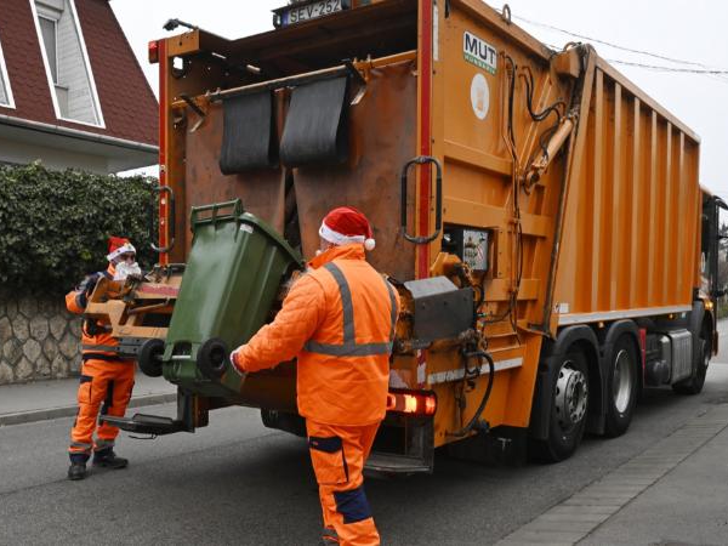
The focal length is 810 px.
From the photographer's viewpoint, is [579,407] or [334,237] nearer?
[334,237]

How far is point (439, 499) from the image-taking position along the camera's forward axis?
5.23 meters

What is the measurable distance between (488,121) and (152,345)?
256 cm

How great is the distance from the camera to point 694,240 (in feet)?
31.2

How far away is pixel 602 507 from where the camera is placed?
185 inches

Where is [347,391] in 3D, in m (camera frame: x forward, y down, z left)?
(3.58, 0.52, 0.07)

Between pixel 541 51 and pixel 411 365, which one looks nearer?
pixel 411 365

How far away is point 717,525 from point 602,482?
112 cm

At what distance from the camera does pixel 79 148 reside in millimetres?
15249

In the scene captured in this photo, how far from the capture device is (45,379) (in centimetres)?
1077

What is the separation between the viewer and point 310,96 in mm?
5065

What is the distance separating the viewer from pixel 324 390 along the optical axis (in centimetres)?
359

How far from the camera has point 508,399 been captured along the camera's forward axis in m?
5.58

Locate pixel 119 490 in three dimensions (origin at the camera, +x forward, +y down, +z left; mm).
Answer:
(5382, 1463, 1642)

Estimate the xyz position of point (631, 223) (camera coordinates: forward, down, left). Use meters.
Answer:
(7.41, -0.44, -2.41)

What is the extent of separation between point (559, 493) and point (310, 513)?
1.69 m

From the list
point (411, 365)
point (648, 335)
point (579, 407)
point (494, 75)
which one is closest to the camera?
point (411, 365)

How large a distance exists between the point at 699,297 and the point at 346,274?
7334 mm

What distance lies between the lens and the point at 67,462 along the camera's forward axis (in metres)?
6.31

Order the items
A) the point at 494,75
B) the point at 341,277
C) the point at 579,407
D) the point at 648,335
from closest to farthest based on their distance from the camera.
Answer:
1. the point at 341,277
2. the point at 494,75
3. the point at 579,407
4. the point at 648,335

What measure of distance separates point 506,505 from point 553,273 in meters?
1.70

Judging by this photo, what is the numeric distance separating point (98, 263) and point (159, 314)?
646cm

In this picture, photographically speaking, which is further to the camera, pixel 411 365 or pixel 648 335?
pixel 648 335
